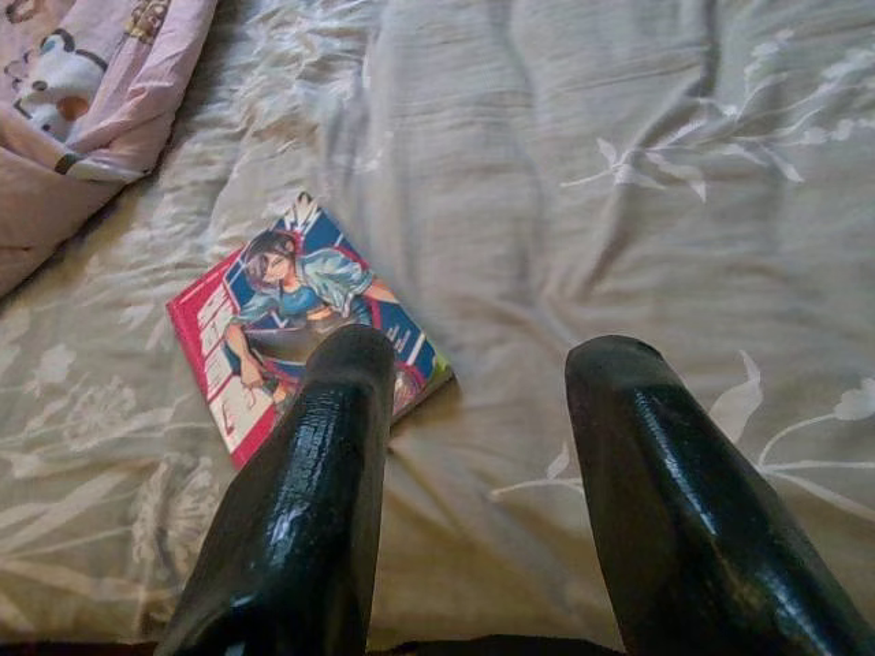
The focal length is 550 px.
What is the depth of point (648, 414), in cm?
7.1
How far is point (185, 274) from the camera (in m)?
0.458
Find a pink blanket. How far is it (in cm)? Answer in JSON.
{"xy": [96, 75], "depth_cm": 58.8}
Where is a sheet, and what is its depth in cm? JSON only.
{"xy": [561, 174], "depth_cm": 38.6}
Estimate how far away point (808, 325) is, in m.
0.284
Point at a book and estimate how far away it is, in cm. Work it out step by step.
Location: (250, 321)
Opposite edges: (214, 415), (380, 282)
Apparent size = sqrt((380 - 214)**2 + (415 - 282)**2) = 213 px
Physical size ~ 14.4 cm
Distance from the camera = focal length * physical size / apparent size = 550 * 14.4 / 213 = 37.2 cm
